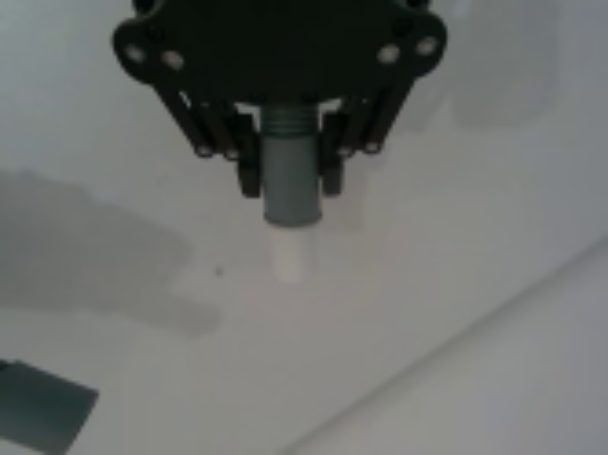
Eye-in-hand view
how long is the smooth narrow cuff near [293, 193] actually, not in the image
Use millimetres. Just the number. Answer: 36
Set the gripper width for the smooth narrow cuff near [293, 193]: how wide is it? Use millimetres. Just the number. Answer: 23
